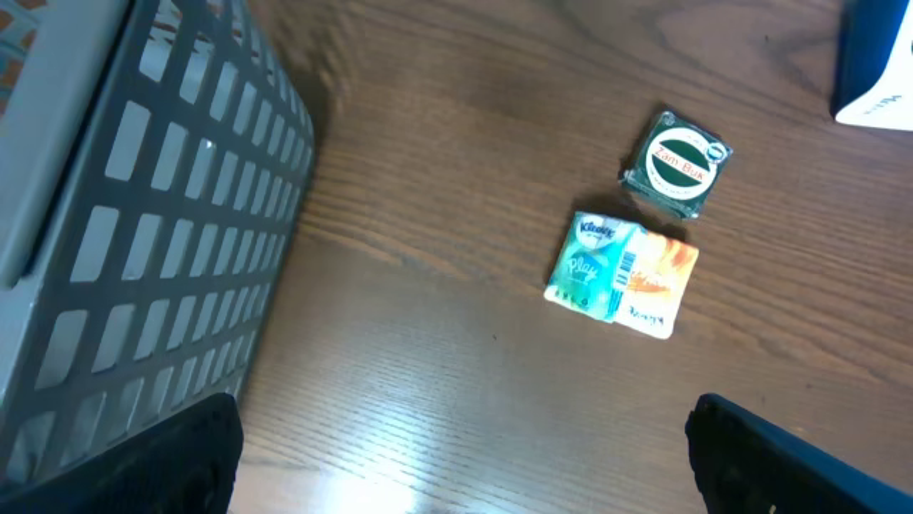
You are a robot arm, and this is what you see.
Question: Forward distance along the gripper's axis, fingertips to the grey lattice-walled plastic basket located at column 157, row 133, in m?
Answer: Approx. 0.102 meters.

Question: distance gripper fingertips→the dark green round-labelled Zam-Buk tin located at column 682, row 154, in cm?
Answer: Approximately 33.6 centimeters.

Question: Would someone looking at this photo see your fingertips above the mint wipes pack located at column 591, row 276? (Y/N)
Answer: N.

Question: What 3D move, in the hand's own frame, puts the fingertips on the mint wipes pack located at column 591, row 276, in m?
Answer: The fingertips will meet the mint wipes pack located at column 591, row 276 after a gripper-frame move of 0.096 meters to the right, 0.090 meters down and 0.229 meters forward.

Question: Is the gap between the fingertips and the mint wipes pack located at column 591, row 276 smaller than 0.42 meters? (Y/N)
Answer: Y

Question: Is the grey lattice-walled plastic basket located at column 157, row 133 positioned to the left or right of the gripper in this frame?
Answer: I'm going with left.

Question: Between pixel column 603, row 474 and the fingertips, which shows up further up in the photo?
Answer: In the photo, the fingertips appear further up.

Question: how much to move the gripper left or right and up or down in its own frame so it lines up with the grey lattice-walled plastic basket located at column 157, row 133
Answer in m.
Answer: Move the gripper 0.112 meters to the left and 0.039 meters up.

